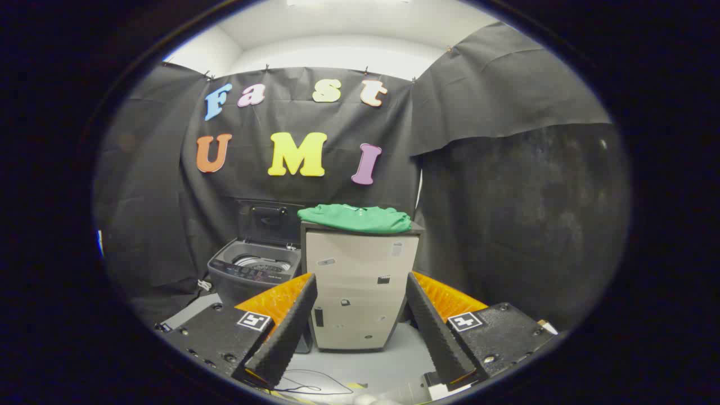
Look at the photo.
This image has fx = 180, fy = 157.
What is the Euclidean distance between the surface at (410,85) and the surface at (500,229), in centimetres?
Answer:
130.1
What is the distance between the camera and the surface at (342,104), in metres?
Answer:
1.053
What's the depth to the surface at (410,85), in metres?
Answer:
1.076
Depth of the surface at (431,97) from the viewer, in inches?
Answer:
32.5
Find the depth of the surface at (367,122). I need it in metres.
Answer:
1.108
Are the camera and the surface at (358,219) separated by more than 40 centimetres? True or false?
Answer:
true
